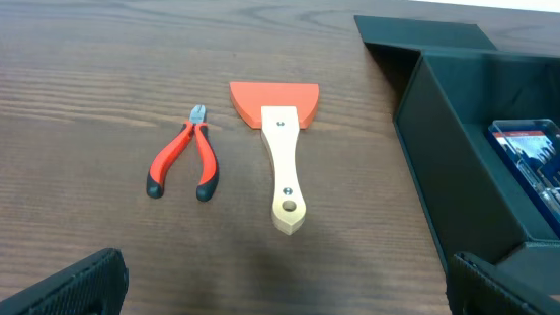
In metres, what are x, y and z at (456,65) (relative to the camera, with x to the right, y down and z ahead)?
(0.157, -0.082, 0.286)

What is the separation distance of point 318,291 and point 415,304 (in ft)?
0.216

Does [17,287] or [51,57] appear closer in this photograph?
[17,287]

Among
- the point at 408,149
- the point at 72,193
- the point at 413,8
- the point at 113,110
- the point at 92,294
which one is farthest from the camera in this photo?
the point at 413,8

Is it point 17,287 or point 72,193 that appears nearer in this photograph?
point 17,287

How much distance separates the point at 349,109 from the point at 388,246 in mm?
157

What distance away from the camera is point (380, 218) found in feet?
0.854

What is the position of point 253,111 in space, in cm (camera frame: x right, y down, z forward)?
(-2.5, -4.3, 31.3)

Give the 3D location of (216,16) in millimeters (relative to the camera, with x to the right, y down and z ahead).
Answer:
(-90, -200, 465)

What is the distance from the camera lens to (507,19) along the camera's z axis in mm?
533

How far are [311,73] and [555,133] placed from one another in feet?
0.849

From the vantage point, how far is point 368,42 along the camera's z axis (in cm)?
43.8

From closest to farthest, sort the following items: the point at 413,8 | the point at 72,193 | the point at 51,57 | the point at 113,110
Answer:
the point at 72,193 < the point at 113,110 < the point at 51,57 < the point at 413,8

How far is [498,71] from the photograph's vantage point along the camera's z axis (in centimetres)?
29.2

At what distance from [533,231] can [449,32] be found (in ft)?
1.109

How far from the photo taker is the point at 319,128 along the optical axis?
1.070 ft

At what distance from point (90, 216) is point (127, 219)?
1.05 inches

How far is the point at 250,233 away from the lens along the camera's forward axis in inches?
9.62

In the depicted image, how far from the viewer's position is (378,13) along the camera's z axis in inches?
20.14

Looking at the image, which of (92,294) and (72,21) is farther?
(72,21)

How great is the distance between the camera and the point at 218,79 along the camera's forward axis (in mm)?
367

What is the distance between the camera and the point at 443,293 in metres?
0.223

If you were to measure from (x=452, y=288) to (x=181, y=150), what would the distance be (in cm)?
24.1
